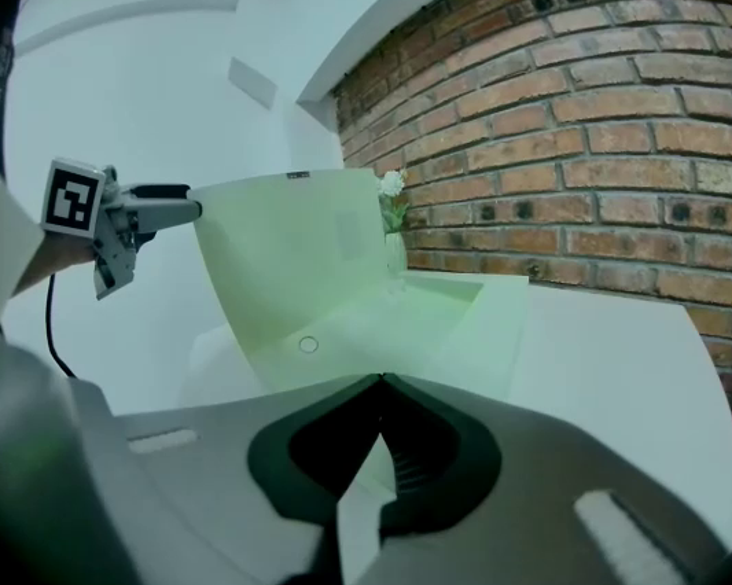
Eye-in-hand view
Depth ordering question: the surface at (x=254, y=316) in front of the surface at (x=374, y=291) relative to the camera? (Y/N) Y
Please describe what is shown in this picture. A gripper bearing a black-and-white square marker holds the edge of a pale greenish panel above a white surface, with a vase of white flowers and a brick wall behind it.
What's the z-distance of the point at (x=291, y=269) from the camera? No need to be exact. Write numbers in words. Thirty-one centimetres
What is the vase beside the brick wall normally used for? It is normally used for holding and displaying flowers.
need distance the point at (x=291, y=269) to the surface at (x=374, y=291)
No need to be exact. Write numbers in words. Seventeen centimetres
